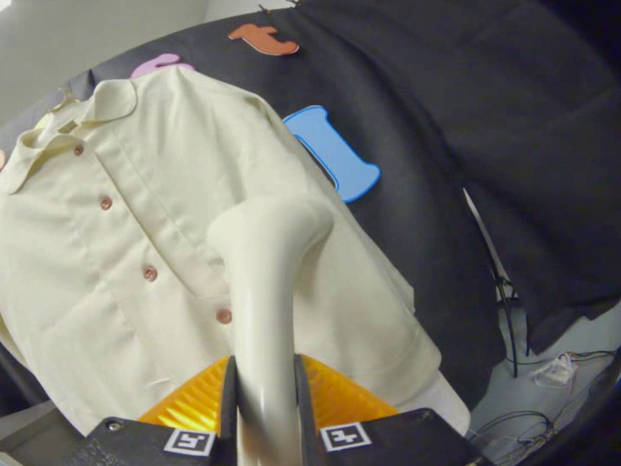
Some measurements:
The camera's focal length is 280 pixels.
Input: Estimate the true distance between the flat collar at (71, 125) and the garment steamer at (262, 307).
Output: 370 millimetres
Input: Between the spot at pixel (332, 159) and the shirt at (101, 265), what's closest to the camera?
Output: the shirt at (101, 265)
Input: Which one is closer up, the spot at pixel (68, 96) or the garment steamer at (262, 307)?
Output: the garment steamer at (262, 307)
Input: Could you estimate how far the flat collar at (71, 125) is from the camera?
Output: 239 millimetres
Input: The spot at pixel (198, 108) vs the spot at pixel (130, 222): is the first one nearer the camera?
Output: nope
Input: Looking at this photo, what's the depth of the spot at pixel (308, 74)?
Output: 746 millimetres
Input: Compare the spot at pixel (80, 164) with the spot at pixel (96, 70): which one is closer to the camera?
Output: the spot at pixel (80, 164)
